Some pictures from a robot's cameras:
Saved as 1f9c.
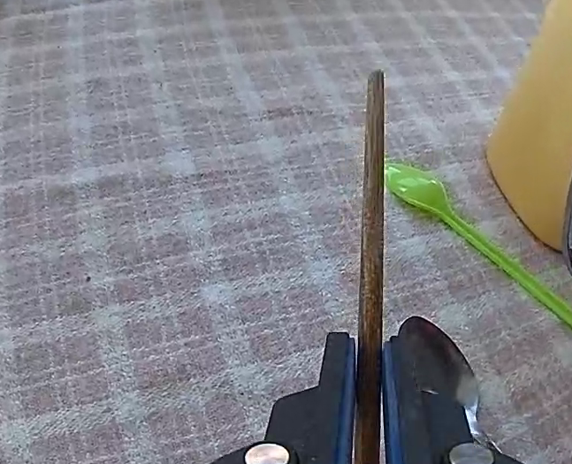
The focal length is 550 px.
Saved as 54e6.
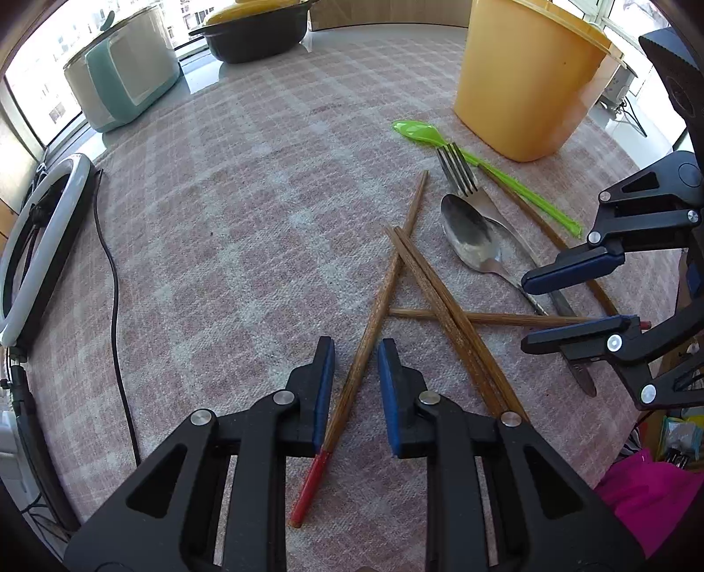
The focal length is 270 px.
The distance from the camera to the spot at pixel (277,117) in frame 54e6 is 200 mm.
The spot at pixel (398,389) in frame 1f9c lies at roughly 98 mm from the camera.
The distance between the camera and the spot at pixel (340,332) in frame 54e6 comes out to 131 mm.
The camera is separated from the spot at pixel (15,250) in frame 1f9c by 229 mm.
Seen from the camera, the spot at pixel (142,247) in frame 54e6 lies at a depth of 148 mm.
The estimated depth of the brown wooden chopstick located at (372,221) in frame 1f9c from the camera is 143 mm.
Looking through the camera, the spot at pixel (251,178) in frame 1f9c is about 273 mm away.
